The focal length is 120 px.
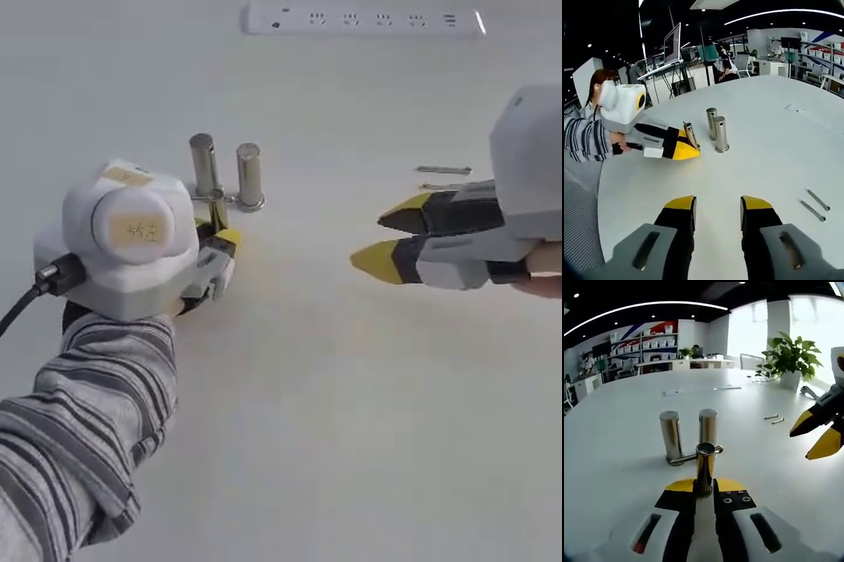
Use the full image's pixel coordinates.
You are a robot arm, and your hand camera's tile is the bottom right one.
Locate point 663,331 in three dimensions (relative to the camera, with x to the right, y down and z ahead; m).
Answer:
(-1.688, -3.770, 3.939)

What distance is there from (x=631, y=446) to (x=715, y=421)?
139 millimetres

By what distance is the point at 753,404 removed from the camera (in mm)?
333

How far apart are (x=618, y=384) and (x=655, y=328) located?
5.125 meters

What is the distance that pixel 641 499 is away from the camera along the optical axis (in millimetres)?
100

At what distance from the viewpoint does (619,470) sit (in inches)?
4.99

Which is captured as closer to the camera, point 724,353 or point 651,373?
point 651,373

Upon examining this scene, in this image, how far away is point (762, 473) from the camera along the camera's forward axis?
0.137 m

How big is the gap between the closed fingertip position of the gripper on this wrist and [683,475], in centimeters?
3.2

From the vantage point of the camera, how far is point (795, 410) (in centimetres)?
32.2

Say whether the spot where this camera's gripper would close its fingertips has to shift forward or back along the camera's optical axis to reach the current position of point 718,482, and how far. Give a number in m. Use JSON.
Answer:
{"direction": "back", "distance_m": 0.019}

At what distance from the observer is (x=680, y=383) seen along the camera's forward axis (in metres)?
0.501

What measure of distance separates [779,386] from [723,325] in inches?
179.27

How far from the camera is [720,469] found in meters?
0.145

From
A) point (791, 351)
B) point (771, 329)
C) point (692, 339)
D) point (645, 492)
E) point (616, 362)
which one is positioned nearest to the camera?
point (645, 492)

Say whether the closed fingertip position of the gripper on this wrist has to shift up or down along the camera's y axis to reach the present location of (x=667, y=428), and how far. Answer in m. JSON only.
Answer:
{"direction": "up", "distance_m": 0.054}

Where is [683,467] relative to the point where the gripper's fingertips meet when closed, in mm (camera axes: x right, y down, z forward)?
(-27, -4, 30)

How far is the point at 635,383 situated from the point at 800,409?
2.476ft

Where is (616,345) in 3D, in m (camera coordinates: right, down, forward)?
(-3.596, -3.199, 3.439)

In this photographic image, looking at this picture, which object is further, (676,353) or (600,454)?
(676,353)

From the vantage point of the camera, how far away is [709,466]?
0.290 ft

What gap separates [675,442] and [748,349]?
3.760 meters

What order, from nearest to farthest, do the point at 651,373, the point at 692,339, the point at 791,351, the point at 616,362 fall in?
the point at 791,351 → the point at 651,373 → the point at 616,362 → the point at 692,339

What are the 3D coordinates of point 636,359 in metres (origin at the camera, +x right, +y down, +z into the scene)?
(-2.622, -2.432, 3.838)

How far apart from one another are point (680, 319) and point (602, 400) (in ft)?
18.211

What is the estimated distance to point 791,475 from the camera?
128 mm

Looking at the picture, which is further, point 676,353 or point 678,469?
point 676,353
